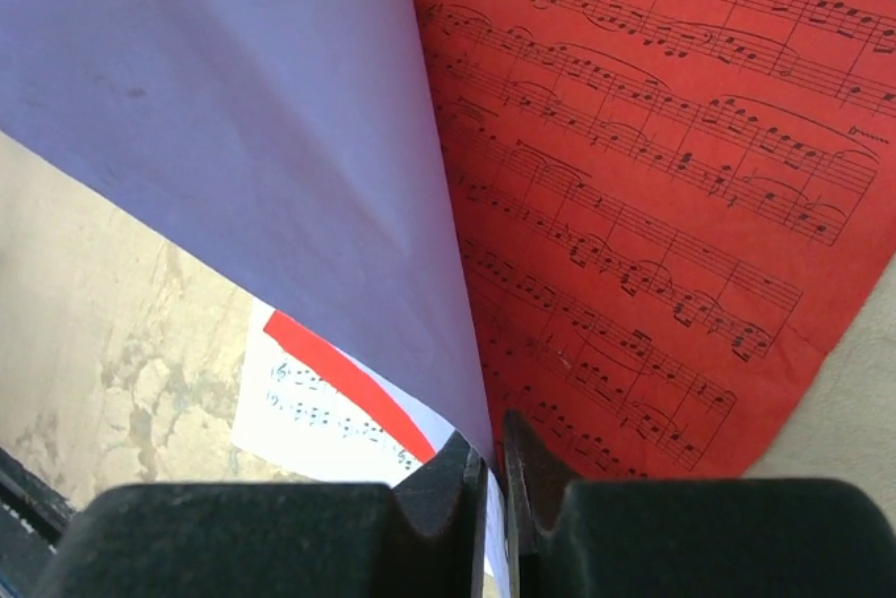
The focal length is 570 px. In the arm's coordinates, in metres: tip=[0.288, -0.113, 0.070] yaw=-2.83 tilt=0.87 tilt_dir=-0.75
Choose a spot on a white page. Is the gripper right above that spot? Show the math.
White page: pixel (330, 419)
Spot straight below the gripper: (582, 391)
Error right in the image ~ -0.125 m
Error up in the image ~ -0.024 m
Image right, in the arm's axes = (cos(yaw), sin(yaw)) = (cos(-2.83), sin(-2.83)) = (-0.952, -0.307)
Image up, in the arm's axes = (-sin(yaw), cos(yaw)) = (0.307, -0.952)
Move = error right * image right + error up * image up = -0.125 * (-0.952, -0.307) + (-0.024) * (0.307, -0.952) = (0.112, 0.061) m
Target = tip + move = (0.288, -0.113) + (0.112, 0.061) = (0.400, -0.052) m
Distance to move = sqrt(0.112**2 + 0.061**2) = 0.128 m
Lined up (within 0.02 m)? 0.128 >= 0.02, so no
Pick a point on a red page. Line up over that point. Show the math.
Red page: pixel (674, 203)
Spot straight below the gripper: (582, 391)
Error right in the image ~ 0.032 m
Error up in the image ~ 0.063 m
Image right, in the arm's axes = (cos(yaw), sin(yaw)) = (cos(-2.83), sin(-2.83)) = (-0.952, -0.307)
Image up, in the arm's axes = (-sin(yaw), cos(yaw)) = (0.307, -0.952)
Move = error right * image right + error up * image up = 0.032 * (-0.952, -0.307) + 0.063 * (0.307, -0.952) = (-0.011, -0.070) m
Target = tip + move = (0.288, -0.113) + (-0.011, -0.070) = (0.277, -0.183) m
Distance to move = sqrt((-0.011)**2 + (-0.070)**2) = 0.071 m
Already lined up (within 0.02 m)? 0.071 >= 0.02, so no
